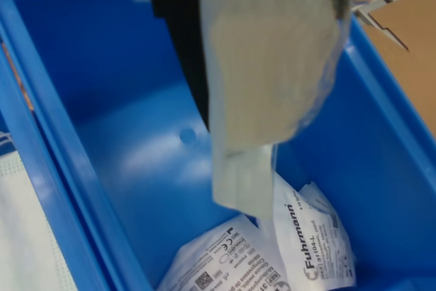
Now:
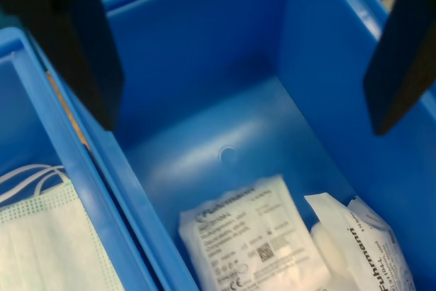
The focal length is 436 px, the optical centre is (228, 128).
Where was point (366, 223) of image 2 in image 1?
[308, 203]
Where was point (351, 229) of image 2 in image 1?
[289, 206]
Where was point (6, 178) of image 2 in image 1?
out of view
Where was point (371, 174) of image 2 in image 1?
[317, 159]
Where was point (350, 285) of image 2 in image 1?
[283, 259]
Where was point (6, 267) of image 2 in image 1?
out of view
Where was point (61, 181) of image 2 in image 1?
[12, 148]
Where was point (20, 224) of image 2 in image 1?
out of view
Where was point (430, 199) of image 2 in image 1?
[366, 182]
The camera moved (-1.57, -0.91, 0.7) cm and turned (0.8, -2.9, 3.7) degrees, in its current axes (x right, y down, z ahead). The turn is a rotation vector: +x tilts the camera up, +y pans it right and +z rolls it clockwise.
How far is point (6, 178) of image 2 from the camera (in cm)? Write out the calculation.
In image 1: out of view, so can't triangulate
Depth ≈ 27.6 cm
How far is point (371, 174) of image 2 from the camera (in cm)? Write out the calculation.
In image 1: (317, 159)
Lens distortion: small
With the camera's turn undone = (317, 159) rotated by (-0.8, 2.9, -3.7) degrees = (342, 159)
Parallax in x = 342 - 371 = -29 px
Pixels from centre = 342 - 228 = 114 px
Depth = (focal length · move right - pixels from centre · move ahead) / parallax = (436 · (-1.57) - 114 · 0.7) / (-29) = (-684.52 - 79.8) / (-29) = -764.32 / (-29) = 26.4 cm
